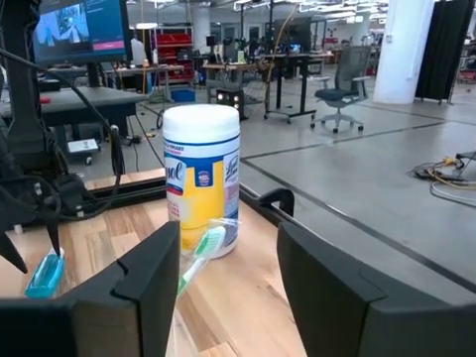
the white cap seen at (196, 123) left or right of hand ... Left
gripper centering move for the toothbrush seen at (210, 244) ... 0 cm left, 8 cm down
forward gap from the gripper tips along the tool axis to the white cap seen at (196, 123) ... 31 cm
